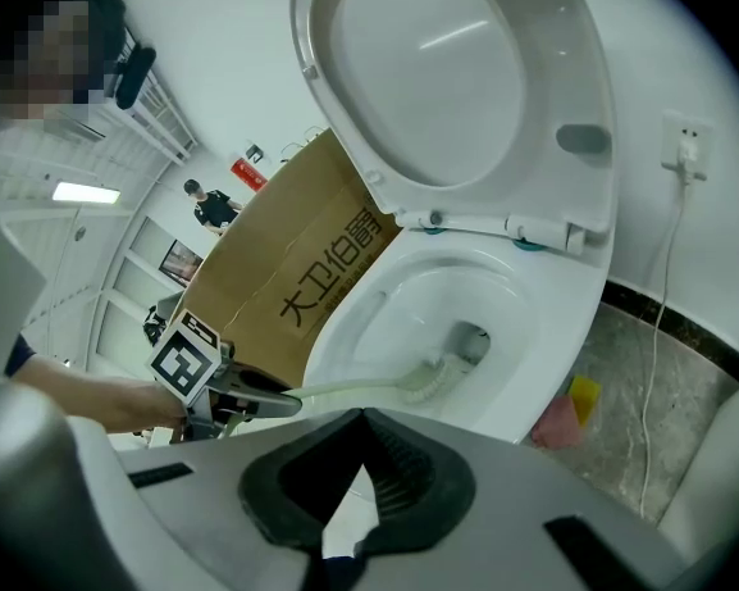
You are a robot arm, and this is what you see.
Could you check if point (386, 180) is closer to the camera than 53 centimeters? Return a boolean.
True
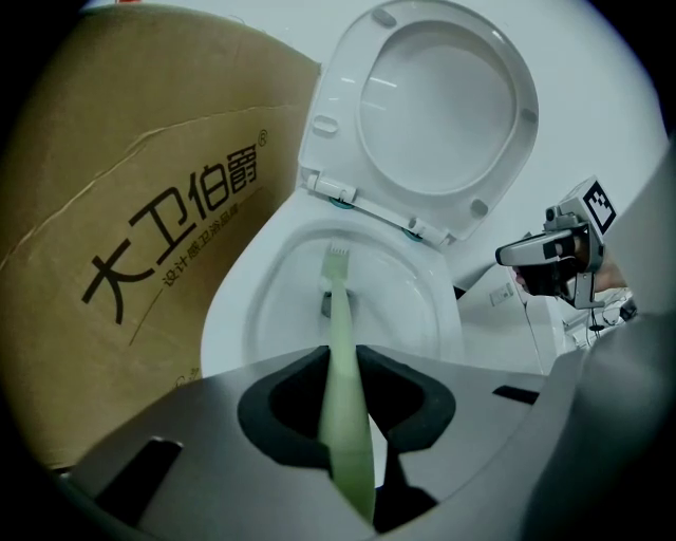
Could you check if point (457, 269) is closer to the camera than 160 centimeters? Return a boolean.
True
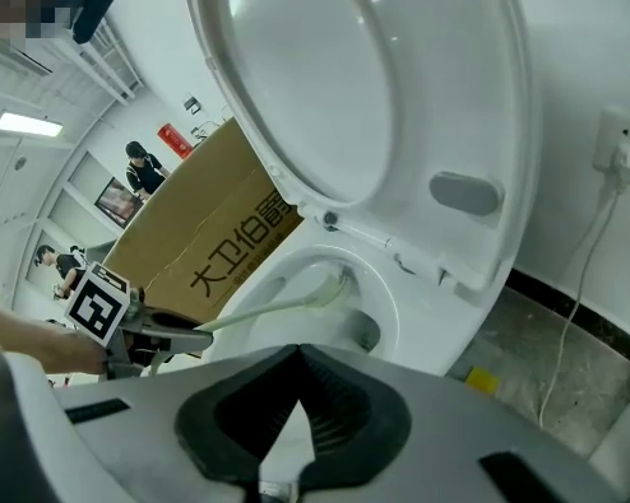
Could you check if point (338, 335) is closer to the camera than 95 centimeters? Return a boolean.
True
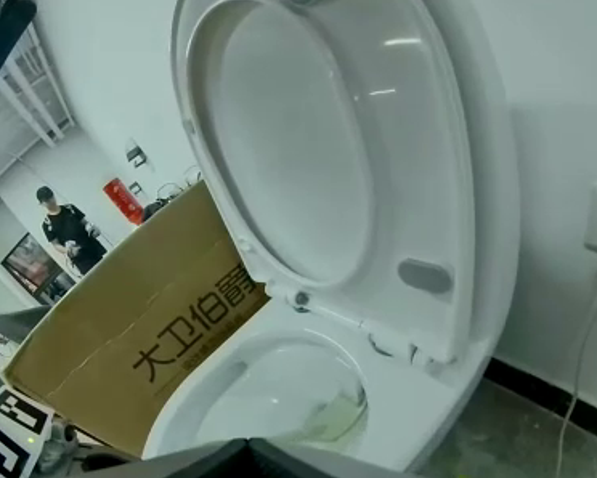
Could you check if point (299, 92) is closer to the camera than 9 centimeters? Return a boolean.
False
